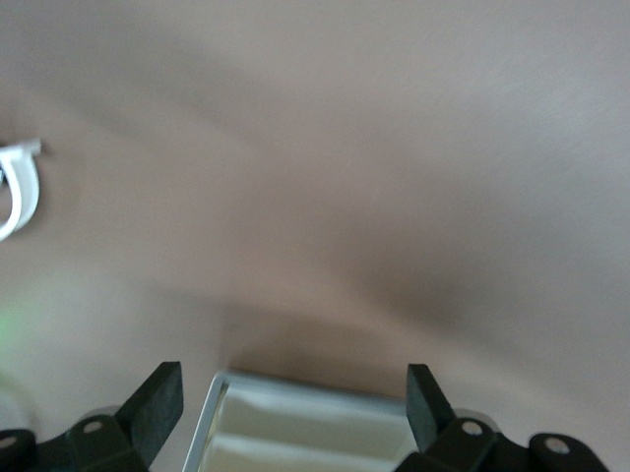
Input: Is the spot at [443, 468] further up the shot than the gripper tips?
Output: no
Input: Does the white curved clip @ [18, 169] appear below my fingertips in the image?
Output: no
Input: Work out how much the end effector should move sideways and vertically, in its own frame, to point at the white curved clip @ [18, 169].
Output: 26.2cm left; 11.0cm up
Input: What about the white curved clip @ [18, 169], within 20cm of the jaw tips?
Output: no
